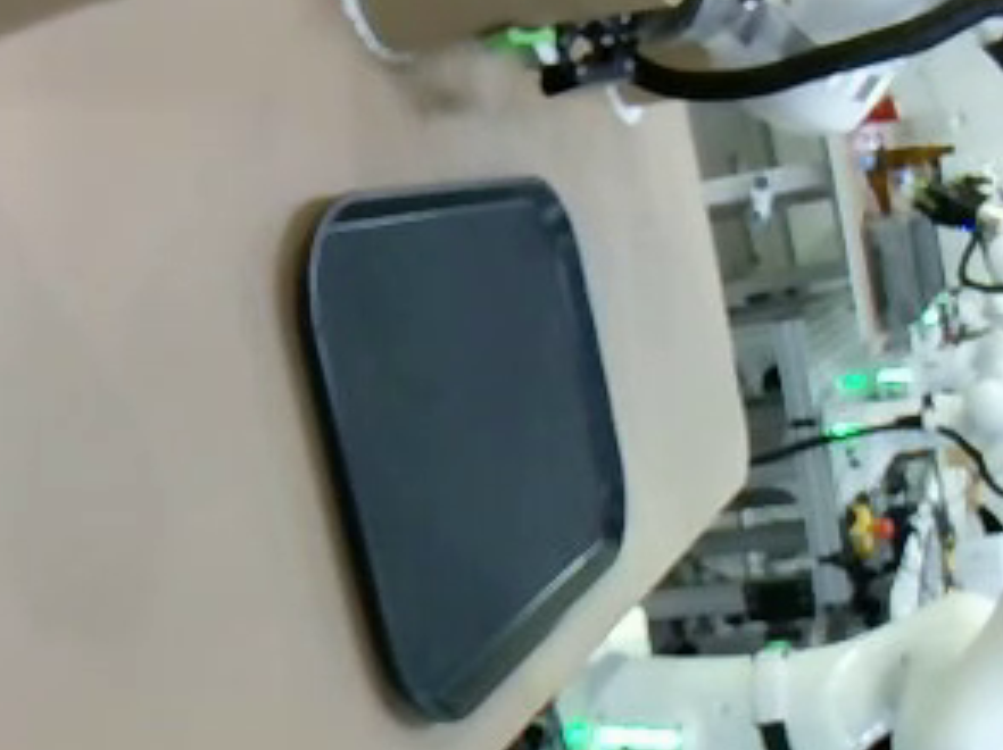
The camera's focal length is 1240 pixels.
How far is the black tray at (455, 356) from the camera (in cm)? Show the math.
True size ≈ 26.1 cm
Edges: (419, 192), (518, 659)
Size in the image = √((518 - 419)² + (659 - 192)²) = 477 px
Distance = focal length · true size / size in the image = 1240 · 26.1 / 477 = 67.8 cm
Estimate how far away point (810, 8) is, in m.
0.73
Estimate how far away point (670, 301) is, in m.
1.05
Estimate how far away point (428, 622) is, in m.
0.62
